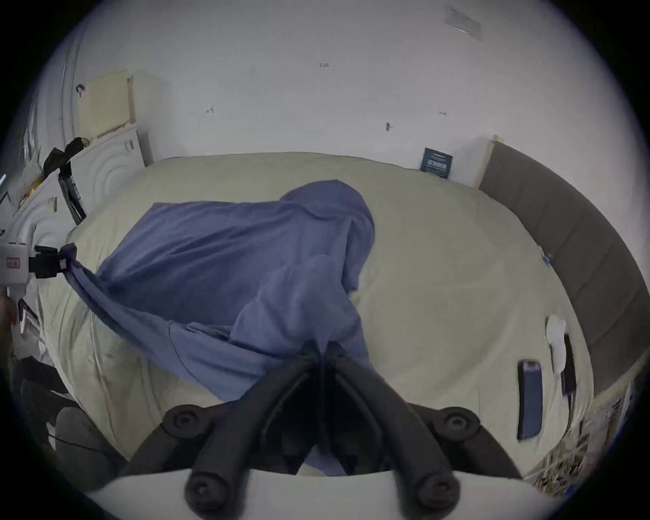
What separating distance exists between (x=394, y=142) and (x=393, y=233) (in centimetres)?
72.5

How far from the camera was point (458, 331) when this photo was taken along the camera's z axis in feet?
0.781

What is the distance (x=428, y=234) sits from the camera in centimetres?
40.6

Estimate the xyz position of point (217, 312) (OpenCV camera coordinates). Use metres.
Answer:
(-0.147, 0.071, 0.230)

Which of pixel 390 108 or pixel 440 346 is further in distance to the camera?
pixel 390 108

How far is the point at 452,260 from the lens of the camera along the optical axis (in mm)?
347

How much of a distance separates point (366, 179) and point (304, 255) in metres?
0.438

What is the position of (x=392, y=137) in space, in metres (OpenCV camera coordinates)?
(0.344, -0.623, 0.811)

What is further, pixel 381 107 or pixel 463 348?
pixel 381 107

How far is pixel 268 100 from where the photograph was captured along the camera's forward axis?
0.723 metres

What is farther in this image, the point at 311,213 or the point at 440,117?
the point at 440,117

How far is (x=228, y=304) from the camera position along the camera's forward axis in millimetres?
243

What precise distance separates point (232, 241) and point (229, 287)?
0.100 m

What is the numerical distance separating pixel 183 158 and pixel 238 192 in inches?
31.60

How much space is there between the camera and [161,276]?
25.3 centimetres

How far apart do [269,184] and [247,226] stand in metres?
0.244

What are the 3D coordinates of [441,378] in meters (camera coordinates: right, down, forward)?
(0.152, 0.155, 0.191)

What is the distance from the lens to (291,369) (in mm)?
78

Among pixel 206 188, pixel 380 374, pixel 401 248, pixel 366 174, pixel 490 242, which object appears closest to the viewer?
pixel 380 374

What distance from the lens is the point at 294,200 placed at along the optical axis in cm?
41.1

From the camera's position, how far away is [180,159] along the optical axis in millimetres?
834

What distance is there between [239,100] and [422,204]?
1022 millimetres

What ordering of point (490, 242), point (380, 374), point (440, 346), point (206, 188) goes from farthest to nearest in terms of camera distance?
1. point (206, 188)
2. point (490, 242)
3. point (440, 346)
4. point (380, 374)
